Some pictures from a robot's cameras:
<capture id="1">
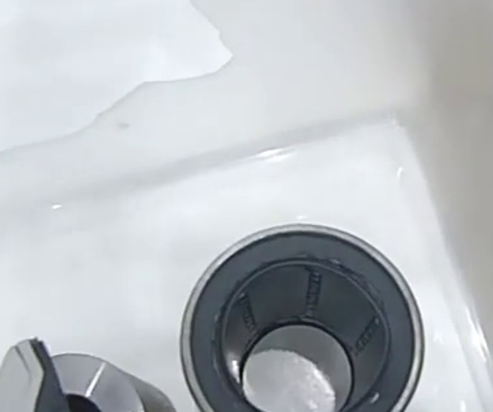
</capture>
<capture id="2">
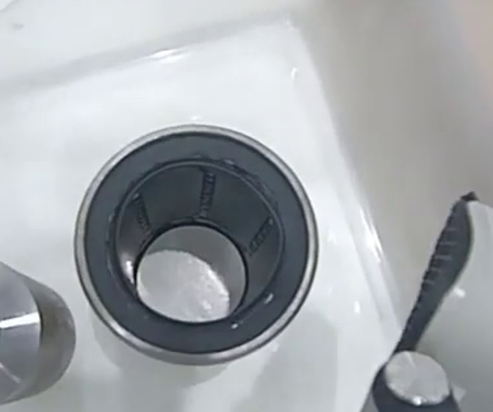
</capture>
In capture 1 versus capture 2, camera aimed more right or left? left
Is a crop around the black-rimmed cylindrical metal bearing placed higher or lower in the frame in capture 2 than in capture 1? higher
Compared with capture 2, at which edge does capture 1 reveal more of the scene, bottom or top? top
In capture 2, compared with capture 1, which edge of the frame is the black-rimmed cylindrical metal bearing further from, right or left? right
